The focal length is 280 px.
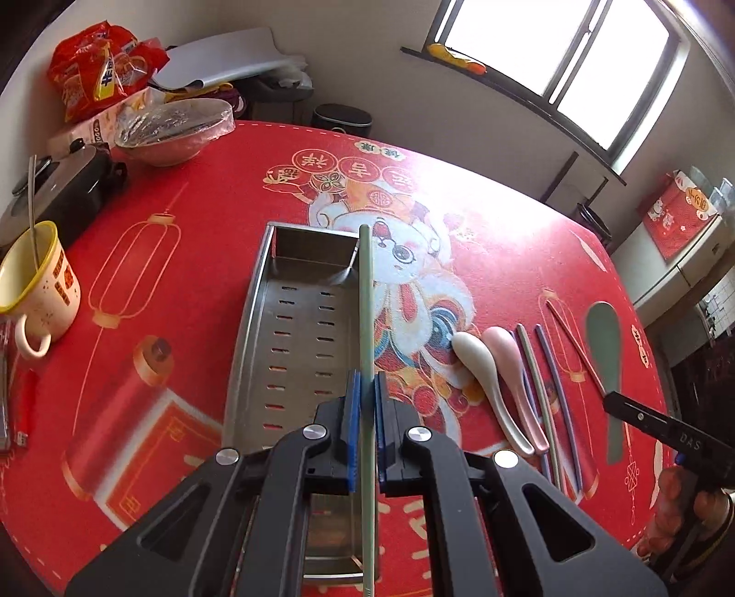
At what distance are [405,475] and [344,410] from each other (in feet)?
0.105

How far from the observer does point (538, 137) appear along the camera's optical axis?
101.9cm

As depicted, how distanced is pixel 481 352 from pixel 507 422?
0.246ft

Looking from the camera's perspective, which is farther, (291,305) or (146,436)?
(291,305)

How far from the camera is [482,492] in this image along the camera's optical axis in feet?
0.208

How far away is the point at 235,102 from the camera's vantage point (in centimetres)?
55.3

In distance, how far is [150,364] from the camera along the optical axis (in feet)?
0.597

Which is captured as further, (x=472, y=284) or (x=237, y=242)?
(x=472, y=284)

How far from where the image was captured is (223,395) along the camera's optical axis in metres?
0.191

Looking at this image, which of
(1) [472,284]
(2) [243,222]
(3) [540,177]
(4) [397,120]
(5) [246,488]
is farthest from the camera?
(3) [540,177]

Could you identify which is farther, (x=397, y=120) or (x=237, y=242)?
(x=397, y=120)

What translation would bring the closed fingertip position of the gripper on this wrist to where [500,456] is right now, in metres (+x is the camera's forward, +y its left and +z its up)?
(-0.064, -0.039, -0.009)

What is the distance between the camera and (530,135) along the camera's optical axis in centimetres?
102.2

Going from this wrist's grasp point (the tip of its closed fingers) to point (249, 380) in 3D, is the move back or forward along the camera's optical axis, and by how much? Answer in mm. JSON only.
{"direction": "forward", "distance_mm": 71}

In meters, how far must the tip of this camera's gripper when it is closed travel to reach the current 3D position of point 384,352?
0.122

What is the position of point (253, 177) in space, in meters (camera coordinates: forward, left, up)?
(0.342, 0.154, 0.177)

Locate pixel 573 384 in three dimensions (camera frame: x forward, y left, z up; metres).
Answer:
(0.291, -0.278, -0.105)

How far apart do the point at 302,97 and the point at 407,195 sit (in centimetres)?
71.7

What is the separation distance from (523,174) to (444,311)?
1.377m

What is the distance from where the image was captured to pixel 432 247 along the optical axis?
35.1 centimetres

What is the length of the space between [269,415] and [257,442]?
0.92 inches

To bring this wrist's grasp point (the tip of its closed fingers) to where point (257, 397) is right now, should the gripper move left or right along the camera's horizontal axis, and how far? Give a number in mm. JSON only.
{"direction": "left", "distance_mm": 82}

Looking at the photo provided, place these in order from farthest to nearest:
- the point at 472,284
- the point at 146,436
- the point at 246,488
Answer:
the point at 472,284 > the point at 146,436 > the point at 246,488

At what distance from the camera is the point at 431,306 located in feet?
0.969

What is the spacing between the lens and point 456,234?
0.384 meters

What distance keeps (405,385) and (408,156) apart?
44.3cm

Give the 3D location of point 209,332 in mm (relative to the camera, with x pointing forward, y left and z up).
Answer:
(215, 133, -23)
